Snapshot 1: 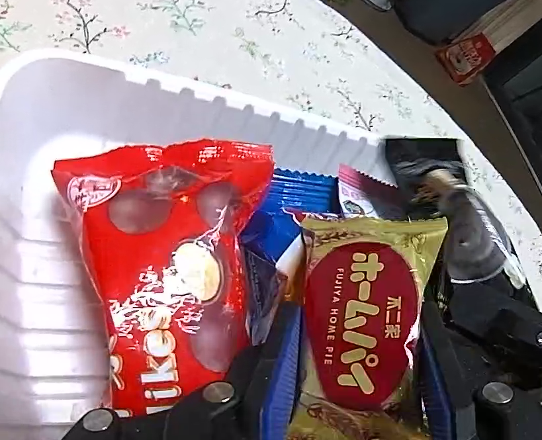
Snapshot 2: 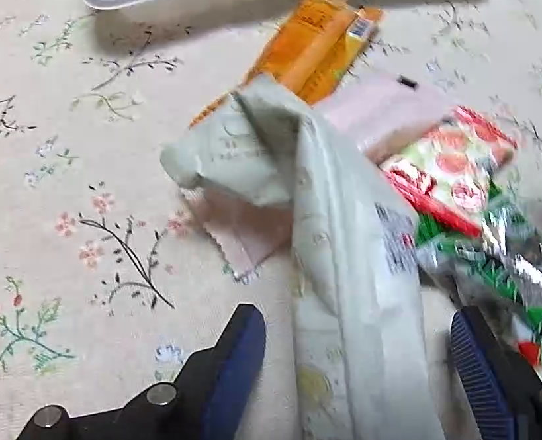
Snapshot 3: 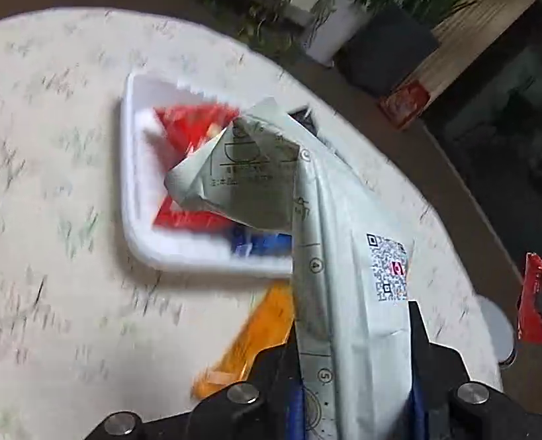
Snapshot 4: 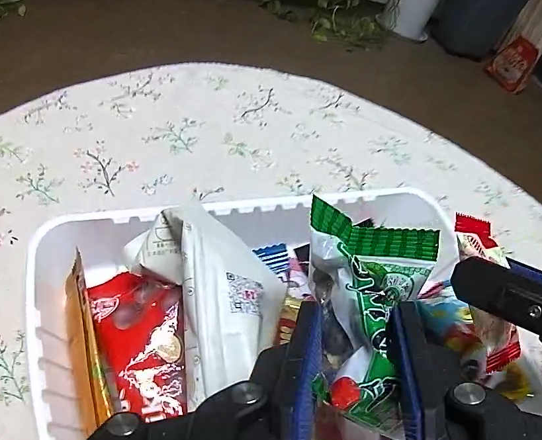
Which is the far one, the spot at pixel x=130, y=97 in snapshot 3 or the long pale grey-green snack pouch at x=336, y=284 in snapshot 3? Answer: the spot at pixel x=130, y=97 in snapshot 3
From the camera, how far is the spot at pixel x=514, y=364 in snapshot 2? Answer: ~7.7 centimetres
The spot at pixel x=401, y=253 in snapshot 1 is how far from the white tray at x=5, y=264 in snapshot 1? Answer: ~15.3 centimetres
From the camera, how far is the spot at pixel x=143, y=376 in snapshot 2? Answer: ~11.9 centimetres
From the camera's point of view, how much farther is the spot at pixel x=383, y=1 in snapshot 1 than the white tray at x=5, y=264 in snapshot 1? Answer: ~207.7 centimetres
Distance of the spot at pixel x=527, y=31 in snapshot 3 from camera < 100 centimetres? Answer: no
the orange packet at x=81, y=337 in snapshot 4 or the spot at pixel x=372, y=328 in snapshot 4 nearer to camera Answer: the spot at pixel x=372, y=328 in snapshot 4
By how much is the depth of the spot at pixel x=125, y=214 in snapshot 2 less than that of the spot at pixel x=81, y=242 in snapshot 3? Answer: 10.9 centimetres
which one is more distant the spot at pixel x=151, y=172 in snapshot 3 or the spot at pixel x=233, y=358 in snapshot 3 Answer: the spot at pixel x=151, y=172 in snapshot 3
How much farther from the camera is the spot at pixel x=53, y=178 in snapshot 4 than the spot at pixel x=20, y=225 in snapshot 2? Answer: 14.8 centimetres
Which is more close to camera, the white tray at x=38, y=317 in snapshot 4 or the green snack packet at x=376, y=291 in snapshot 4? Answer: the green snack packet
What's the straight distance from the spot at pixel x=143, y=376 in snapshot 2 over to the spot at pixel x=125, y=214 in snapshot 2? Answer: ~5.8 centimetres
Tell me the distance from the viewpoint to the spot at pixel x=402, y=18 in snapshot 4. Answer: ~214.2 centimetres
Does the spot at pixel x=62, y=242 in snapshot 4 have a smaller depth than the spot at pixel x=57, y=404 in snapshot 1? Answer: no
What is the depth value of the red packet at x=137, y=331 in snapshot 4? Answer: ~18.0 centimetres
